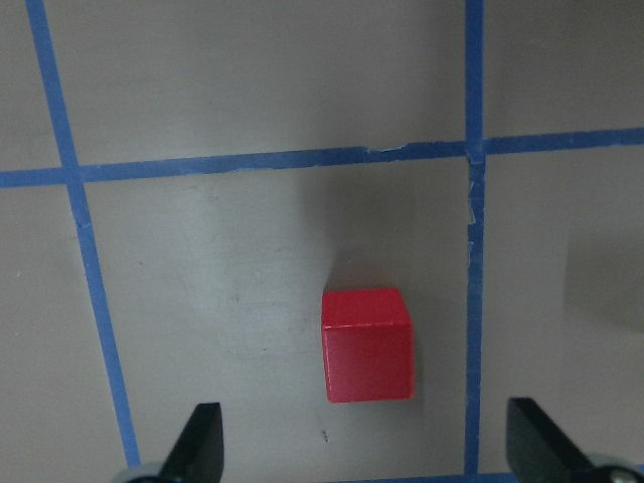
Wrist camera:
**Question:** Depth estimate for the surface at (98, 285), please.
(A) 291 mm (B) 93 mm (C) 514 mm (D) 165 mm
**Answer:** A

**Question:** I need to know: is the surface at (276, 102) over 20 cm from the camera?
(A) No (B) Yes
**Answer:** B

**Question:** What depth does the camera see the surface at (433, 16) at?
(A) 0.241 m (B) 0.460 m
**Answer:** A

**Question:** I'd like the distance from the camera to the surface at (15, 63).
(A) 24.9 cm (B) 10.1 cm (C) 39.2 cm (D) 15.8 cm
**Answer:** A

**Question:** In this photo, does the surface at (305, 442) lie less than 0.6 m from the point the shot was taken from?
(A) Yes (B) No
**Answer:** A

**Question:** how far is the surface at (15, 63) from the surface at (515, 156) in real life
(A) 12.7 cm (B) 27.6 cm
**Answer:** B

